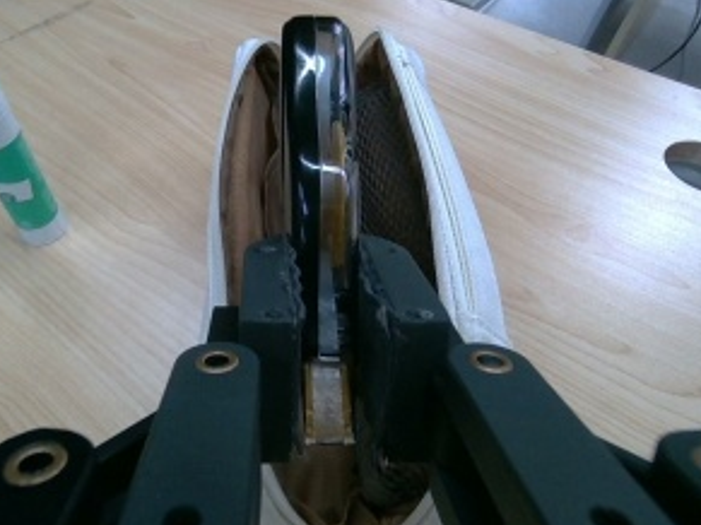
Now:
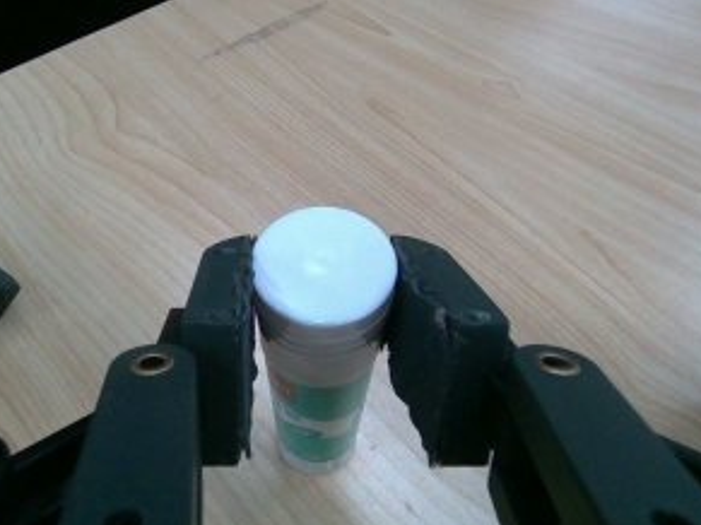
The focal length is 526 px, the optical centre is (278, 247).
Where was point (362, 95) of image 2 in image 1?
[106, 56]
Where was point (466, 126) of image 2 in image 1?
[168, 69]
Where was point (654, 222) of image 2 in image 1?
hidden
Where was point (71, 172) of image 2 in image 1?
out of view
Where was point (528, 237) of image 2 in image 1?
[188, 125]
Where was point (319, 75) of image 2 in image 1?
[80, 47]
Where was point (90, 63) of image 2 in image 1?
out of view
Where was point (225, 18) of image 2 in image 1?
[20, 14]
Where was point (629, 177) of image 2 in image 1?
hidden
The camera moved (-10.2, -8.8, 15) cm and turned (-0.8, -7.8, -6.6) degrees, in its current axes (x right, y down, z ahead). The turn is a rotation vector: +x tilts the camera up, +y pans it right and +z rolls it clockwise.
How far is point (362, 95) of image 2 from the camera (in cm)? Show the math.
Match in image 1: (106, 56)
Lens distortion: small
Corrected for the turn = (106, 56) rotated by (0.8, 7.8, 6.6) degrees = (204, 40)
Parallax in x = 204 - 362 = -158 px
Pixels from centre = 204 - 278 = -74 px
Depth = (focal length × move right - pixels from centre × move ahead) / parallax = (526 × (-10.2) - (-74) × 15) / (-158) = (-5365.2 - (-1110)) / (-158) = -4255.2 / (-158) = 26.9 cm
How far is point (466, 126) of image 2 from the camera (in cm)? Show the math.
Match in image 1: (168, 69)
Lens distortion: small
Corrected for the turn = (168, 69) rotated by (0.8, 7.8, 6.6) degrees = (262, 56)
Parallax in x = 262 - 466 = -204 px
Pixels from centre = 262 - 278 = -16 px
Depth = (focal length × move right - pixels from centre × move ahead) / parallax = (526 × (-10.2) - (-16) × 15) / (-204) = (-5365.2 - (-240)) / (-204) = -5125.2 / (-204) = 25.1 cm
